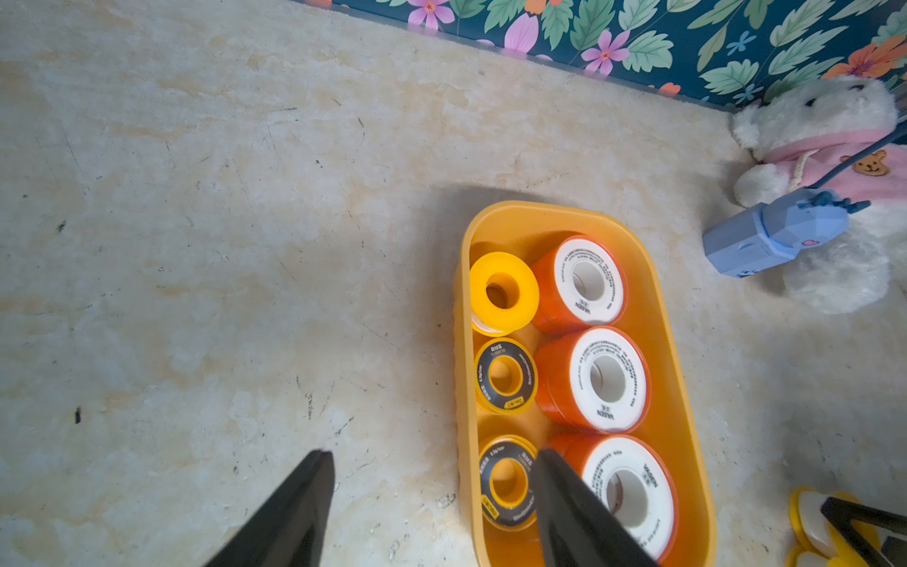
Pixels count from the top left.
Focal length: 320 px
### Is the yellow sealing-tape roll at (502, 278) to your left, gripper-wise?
No.

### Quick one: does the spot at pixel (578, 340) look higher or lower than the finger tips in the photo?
The spot at pixel (578, 340) is higher in the photo.

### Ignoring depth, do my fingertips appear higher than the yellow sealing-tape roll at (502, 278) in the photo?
No.

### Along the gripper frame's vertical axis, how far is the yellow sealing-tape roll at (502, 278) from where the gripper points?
Move 22 millimetres down.

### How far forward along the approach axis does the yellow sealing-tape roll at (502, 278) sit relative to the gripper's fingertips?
164 millimetres from the fingertips.

